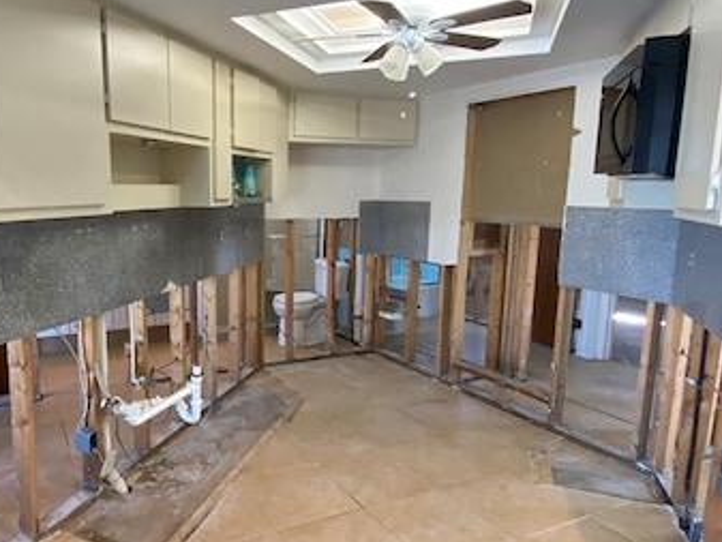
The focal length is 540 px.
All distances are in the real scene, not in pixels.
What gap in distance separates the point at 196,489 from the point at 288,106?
9.87 ft

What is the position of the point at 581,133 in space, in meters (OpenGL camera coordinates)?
(1.42, 0.94, -4.12)

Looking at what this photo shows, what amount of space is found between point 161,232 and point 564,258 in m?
2.78

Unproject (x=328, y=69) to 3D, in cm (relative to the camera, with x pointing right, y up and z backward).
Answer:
(-27, 139, -375)

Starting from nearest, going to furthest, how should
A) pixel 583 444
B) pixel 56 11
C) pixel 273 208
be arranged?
pixel 56 11 → pixel 583 444 → pixel 273 208

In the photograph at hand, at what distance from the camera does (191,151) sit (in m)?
3.00

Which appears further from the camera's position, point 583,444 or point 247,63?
point 583,444

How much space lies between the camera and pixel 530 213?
183 inches

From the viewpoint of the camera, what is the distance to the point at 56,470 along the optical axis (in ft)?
11.4

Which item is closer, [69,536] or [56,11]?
[56,11]

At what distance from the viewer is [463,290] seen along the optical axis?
538 centimetres

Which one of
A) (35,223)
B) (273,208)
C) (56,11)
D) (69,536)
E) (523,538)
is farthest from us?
(273,208)

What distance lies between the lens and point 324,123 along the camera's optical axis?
15.3 ft

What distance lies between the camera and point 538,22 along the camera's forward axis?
3.26 meters

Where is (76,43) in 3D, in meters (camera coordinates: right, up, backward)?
(-1.06, 0.84, -1.79)

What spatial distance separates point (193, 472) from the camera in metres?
3.43

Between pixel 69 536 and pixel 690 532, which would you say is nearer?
pixel 69 536

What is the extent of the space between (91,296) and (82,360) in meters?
0.67

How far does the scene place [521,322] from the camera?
5461 millimetres

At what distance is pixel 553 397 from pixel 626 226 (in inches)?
60.2

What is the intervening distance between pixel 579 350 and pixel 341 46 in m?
5.01

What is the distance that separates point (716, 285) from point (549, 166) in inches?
74.3

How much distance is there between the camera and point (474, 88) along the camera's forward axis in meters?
4.85
